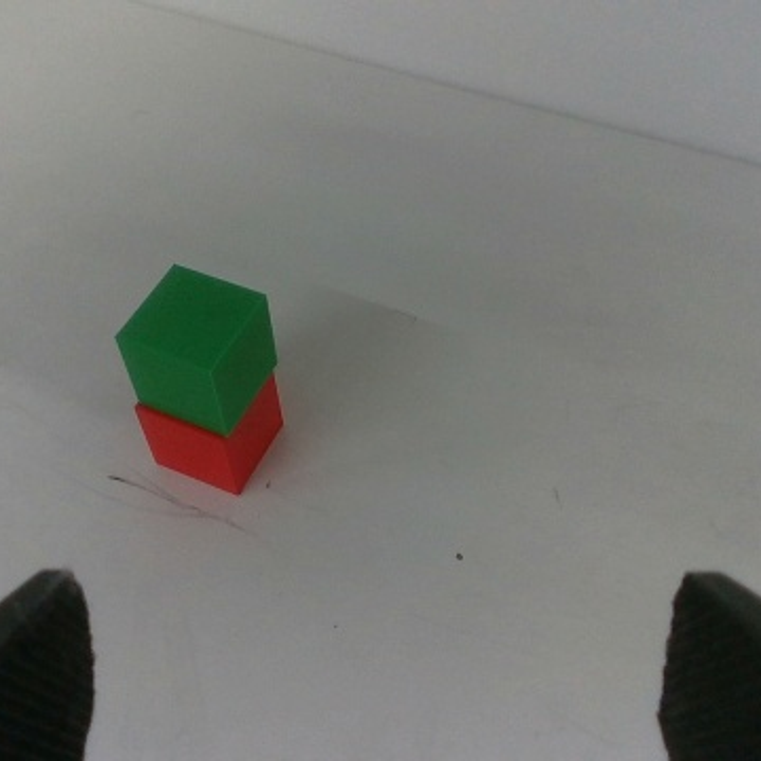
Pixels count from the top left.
Question: How far should the hand move laterally to line up with the red cube at (214, 457)?
Answer: 6.4 centimeters left

Question: How far should the hand move laterally to line up with the green cube at (195, 337)?
Answer: 6.6 centimeters left

Question: Quick check: fingertips to the red cube at (214, 457), along the approach axis, how far?
Answer: 32.1 centimeters

Question: how far do I still have to push forward to be even with the green cube at (195, 337)
Answer: 29.2 centimeters

